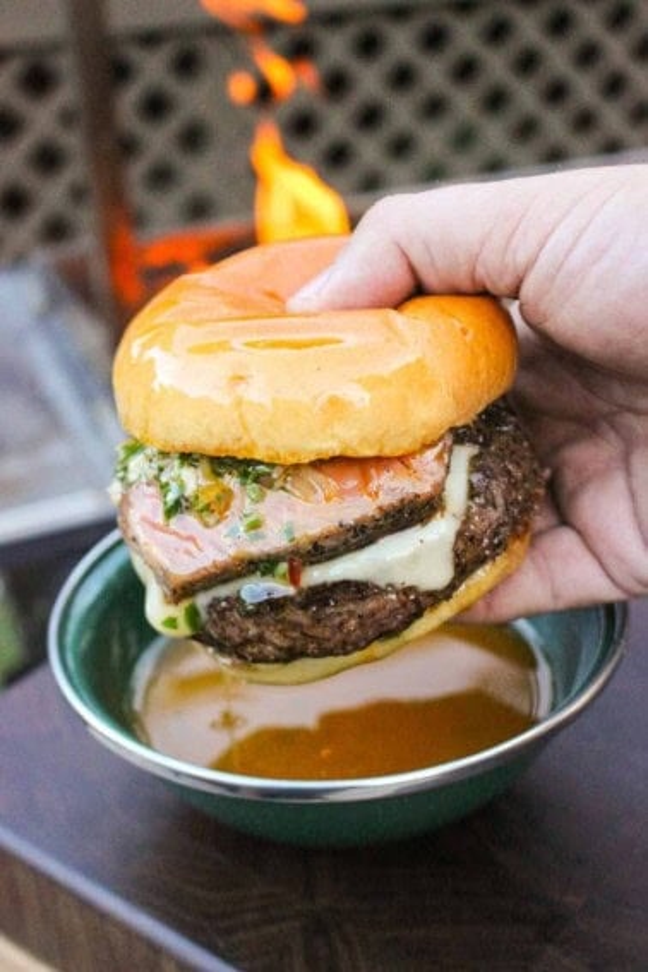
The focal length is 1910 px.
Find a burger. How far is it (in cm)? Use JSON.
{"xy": [316, 463], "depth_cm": 49.5}
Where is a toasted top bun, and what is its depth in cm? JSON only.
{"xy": [302, 364], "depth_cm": 47.7}
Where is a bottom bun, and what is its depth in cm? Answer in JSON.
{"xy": [384, 643], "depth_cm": 50.6}
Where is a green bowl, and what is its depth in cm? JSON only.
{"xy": [307, 806], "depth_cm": 47.7}
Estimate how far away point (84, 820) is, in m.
0.53
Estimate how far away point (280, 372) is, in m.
0.48
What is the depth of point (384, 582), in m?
0.50
